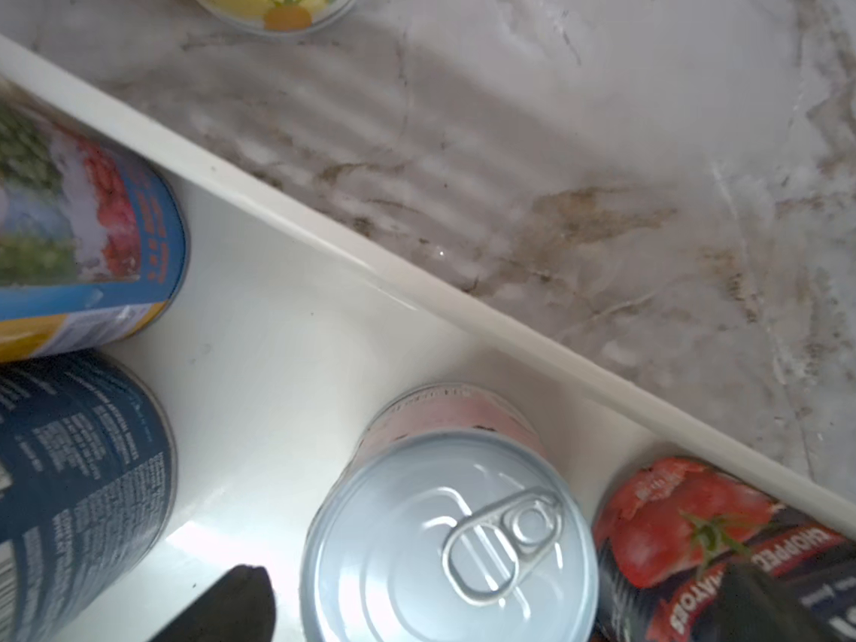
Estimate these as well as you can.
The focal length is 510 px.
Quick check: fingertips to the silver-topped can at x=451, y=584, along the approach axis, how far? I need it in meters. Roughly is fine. 0.02 metres.
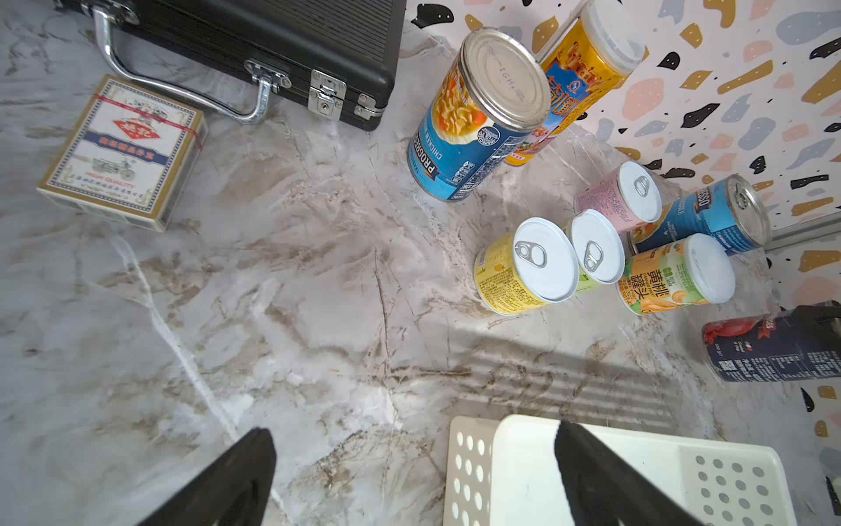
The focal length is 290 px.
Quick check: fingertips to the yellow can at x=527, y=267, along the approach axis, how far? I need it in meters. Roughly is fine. 0.16 metres.
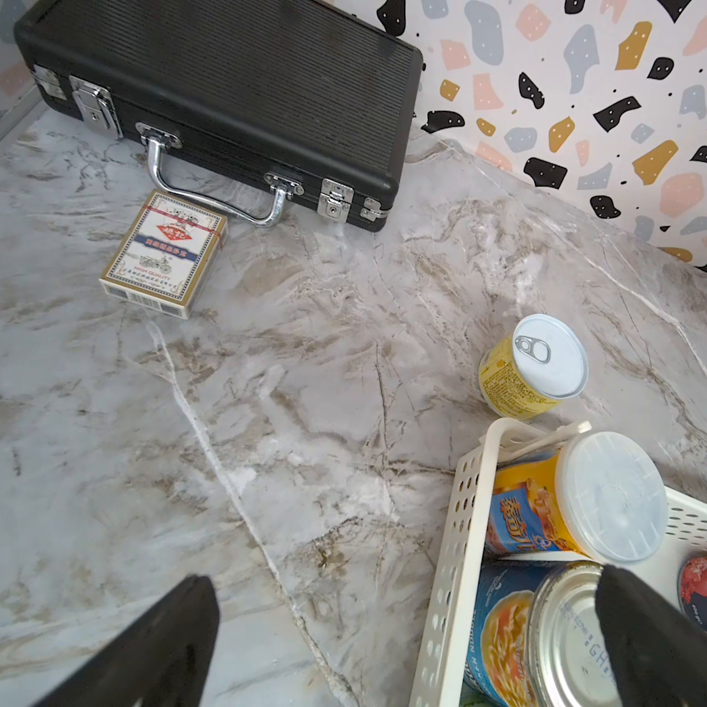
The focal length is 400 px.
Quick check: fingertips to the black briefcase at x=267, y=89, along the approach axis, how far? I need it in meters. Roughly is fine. 0.34 metres.
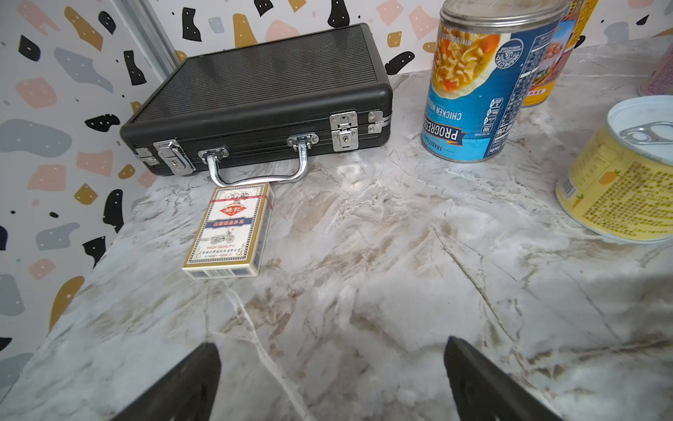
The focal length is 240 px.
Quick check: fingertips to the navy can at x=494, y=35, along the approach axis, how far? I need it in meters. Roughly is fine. 0.14 metres.
